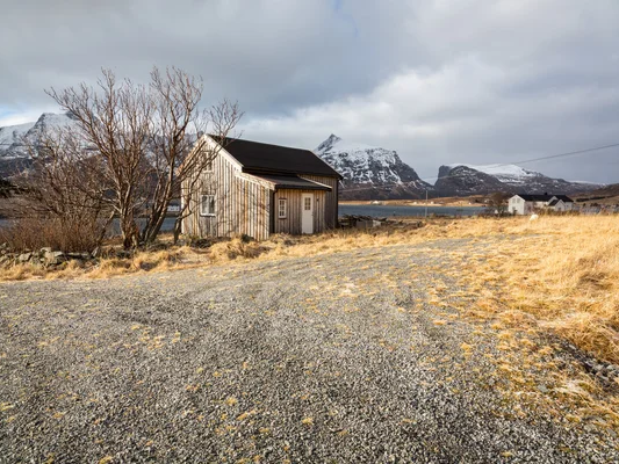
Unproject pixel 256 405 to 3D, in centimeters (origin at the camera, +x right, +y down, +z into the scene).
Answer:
(-42, 136, 274)

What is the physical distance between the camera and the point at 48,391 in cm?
297

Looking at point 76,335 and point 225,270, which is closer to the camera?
point 76,335

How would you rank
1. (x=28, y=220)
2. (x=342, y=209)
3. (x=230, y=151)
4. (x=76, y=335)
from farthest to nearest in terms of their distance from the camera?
(x=342, y=209)
(x=230, y=151)
(x=28, y=220)
(x=76, y=335)

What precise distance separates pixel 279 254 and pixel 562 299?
838cm

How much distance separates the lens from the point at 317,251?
12324mm

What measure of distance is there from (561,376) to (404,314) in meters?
1.90

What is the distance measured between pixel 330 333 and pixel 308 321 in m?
0.52

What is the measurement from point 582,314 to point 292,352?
11.7 ft

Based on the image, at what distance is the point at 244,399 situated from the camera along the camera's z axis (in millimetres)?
2827

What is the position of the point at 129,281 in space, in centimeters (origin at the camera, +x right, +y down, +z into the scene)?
(-414, 113, 797)

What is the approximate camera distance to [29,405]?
108 inches

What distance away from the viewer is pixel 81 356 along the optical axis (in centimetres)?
365

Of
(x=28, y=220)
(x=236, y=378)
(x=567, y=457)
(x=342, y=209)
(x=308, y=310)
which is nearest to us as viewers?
(x=567, y=457)

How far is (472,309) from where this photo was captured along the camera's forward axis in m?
4.93

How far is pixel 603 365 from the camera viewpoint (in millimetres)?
3460

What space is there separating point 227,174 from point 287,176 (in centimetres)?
348

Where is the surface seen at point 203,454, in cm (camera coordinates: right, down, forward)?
(-67, 141, 222)

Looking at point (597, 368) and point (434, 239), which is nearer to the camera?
point (597, 368)

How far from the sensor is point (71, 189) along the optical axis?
13.7m

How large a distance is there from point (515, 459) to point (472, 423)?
14.1 inches

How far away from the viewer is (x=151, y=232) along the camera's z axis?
14.5 m
